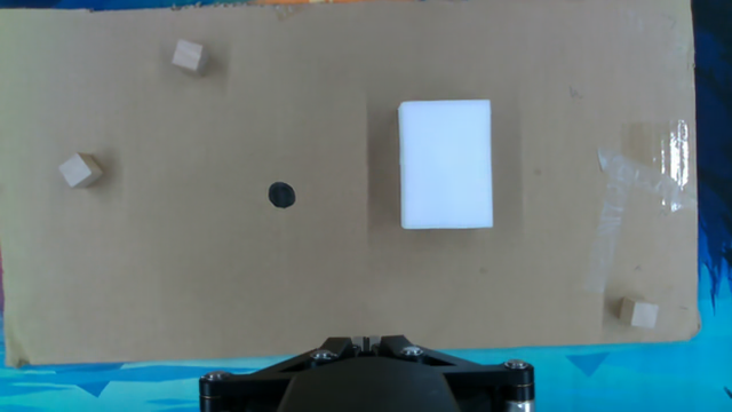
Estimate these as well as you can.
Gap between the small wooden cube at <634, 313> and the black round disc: 11 inches
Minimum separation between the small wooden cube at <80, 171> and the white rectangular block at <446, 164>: 9 inches
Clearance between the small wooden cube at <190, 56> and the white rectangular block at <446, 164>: 6 inches
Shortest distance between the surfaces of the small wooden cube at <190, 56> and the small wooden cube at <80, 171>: 4 inches
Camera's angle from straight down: 2 deg
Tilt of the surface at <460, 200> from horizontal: 1 deg
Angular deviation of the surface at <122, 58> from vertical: 90 deg
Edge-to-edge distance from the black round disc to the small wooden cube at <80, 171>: 5 inches
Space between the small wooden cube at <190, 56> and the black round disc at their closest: 4 inches
